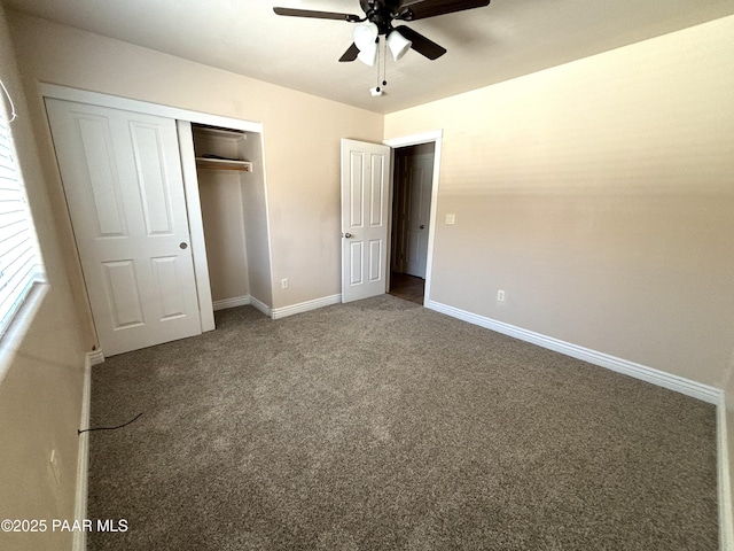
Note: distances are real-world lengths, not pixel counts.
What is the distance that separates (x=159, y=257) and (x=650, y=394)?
4014 millimetres

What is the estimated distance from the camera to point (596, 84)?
2.19m

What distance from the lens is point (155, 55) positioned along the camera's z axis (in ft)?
7.28

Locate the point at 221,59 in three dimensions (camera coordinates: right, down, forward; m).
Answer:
(-1.17, -1.74, 2.31)

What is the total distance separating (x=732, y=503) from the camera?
121 centimetres

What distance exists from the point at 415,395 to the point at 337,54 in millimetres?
2578

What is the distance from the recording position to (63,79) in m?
1.95

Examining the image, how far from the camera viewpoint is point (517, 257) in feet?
9.14

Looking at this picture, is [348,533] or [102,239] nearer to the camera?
[348,533]

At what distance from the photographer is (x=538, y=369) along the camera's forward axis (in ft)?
7.71

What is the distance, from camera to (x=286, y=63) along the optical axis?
2355 mm

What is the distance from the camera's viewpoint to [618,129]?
2.13 meters

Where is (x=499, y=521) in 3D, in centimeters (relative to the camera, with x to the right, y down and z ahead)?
(56, 105, 122)

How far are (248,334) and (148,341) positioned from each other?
0.83m

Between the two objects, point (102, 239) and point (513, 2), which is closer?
point (513, 2)

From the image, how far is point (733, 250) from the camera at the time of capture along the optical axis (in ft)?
5.99

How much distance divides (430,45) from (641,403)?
105 inches

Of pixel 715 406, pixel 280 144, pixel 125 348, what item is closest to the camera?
pixel 715 406

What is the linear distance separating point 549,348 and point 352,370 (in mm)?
1858

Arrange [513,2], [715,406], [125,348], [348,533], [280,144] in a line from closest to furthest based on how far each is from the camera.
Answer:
[348,533] → [513,2] → [715,406] → [125,348] → [280,144]

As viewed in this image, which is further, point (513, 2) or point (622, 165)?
point (622, 165)

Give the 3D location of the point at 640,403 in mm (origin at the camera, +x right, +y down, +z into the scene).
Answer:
(1869, 874, 1963)

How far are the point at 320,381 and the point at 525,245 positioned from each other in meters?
2.22
